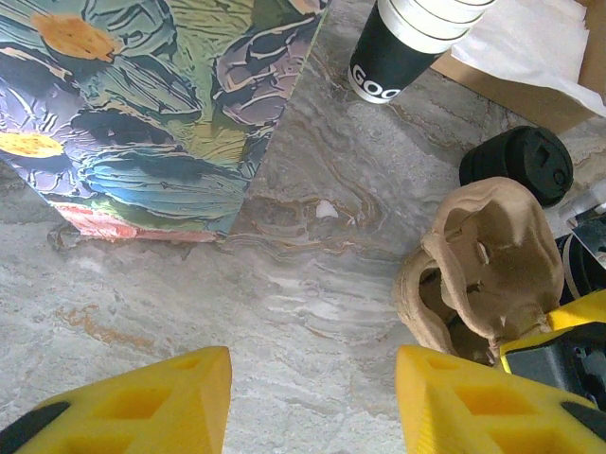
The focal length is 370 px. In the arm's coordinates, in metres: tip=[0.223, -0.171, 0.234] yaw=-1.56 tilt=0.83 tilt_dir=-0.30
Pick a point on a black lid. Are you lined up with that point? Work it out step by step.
Black lid: at (537, 158)
Going straight down, the gripper lands at: (224, 358)
Offset right in the picture ≈ 0.278 m
Offset up in the picture ≈ 0.184 m
Picture right, in the arm's axes = (cos(yaw), sin(yaw)) = (cos(-1.56), sin(-1.56)) = (0.011, -1.000)
Picture up, in the arm's axes = (-sin(yaw), cos(yaw)) = (1.000, 0.011)
Move = offset right · picture right + offset up · picture up = 0.278 · (0.011, -1.000) + 0.184 · (1.000, 0.011) = (0.187, -0.276) m
Target = tip + move = (0.223, -0.171) + (0.187, -0.276) = (0.410, -0.447) m
Distance to move = √(0.187² + (-0.276)²) = 0.333 m
Lined up (within 0.02 m)? 0.333 ≥ 0.02, so no
